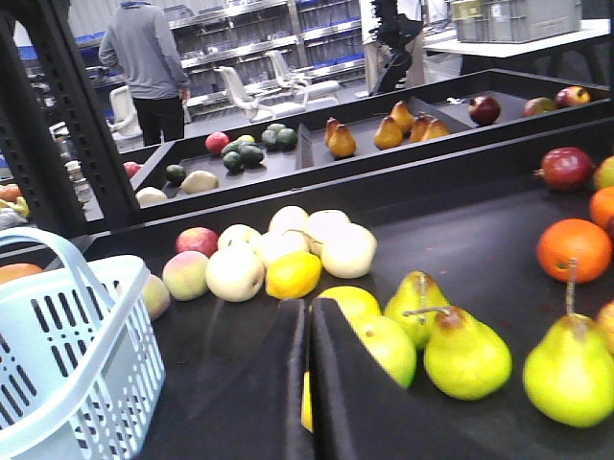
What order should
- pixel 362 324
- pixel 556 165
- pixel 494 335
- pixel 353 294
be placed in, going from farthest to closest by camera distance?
1. pixel 556 165
2. pixel 353 294
3. pixel 362 324
4. pixel 494 335

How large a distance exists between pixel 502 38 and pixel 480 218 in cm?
184.7

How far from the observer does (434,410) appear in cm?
44.4

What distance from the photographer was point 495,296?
0.58 meters

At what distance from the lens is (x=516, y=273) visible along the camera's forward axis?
0.62m

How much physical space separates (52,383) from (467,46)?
252.3 centimetres

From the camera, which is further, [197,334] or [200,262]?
[200,262]

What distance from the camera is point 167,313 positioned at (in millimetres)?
720

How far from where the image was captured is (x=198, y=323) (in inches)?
26.74

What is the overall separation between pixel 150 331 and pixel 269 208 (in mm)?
417

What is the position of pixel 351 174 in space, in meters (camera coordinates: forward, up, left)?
(1.015, 0.089, -0.101)

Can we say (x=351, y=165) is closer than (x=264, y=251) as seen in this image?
No

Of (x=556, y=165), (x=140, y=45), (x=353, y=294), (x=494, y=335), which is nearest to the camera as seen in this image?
(x=494, y=335)

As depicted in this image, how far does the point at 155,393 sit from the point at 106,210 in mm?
508

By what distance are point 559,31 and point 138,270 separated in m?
2.24

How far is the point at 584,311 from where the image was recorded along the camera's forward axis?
525mm

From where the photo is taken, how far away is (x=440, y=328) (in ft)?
1.43

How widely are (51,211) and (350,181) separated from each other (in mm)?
585

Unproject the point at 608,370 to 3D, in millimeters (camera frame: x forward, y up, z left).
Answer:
(376, -121, -239)

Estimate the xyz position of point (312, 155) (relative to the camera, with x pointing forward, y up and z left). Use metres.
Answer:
(1.378, 0.177, -0.024)

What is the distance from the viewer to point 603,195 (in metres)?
0.65

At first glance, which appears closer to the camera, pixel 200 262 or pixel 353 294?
pixel 353 294

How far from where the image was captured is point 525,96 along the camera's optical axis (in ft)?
4.75
